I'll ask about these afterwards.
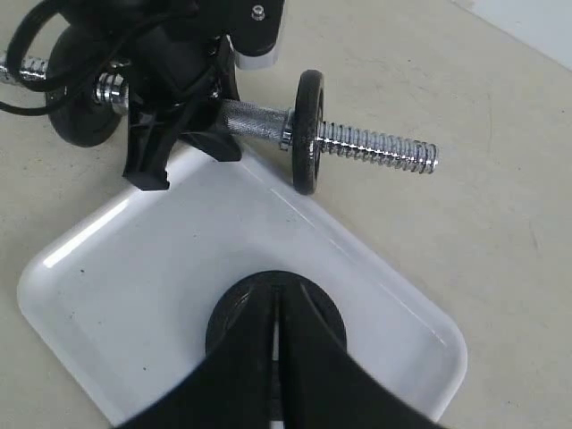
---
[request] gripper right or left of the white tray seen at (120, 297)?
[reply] right
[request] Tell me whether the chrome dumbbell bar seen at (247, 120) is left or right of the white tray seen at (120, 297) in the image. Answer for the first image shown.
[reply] right
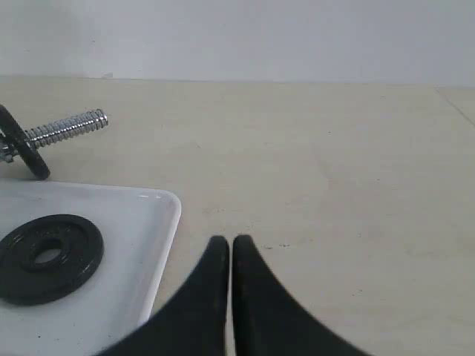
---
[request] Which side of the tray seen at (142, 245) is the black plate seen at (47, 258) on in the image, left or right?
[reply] left
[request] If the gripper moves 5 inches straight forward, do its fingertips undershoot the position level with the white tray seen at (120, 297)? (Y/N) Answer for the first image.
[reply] Y
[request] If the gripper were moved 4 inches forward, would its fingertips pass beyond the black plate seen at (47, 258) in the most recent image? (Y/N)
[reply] N
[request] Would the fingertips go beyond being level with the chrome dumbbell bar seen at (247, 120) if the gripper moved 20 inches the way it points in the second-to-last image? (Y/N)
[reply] Y
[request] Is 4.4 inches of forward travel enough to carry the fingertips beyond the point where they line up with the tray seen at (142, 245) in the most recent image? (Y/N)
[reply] N
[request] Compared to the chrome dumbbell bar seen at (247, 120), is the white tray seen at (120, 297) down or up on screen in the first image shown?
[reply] down
